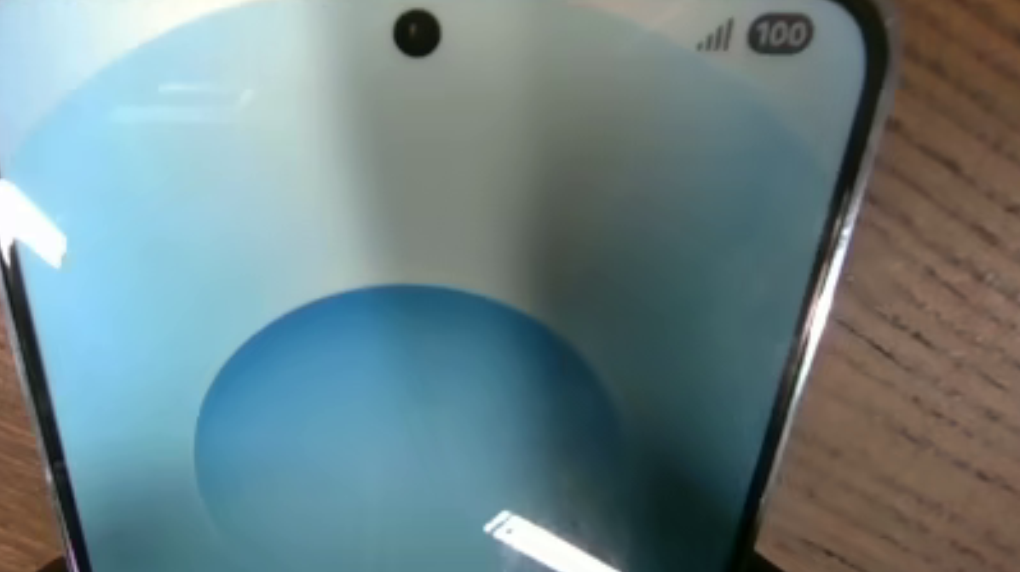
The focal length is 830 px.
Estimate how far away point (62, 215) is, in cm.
6.8
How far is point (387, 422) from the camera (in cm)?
7.7
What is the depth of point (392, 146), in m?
0.065
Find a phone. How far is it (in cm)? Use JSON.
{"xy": [417, 197], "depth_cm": 6.7}
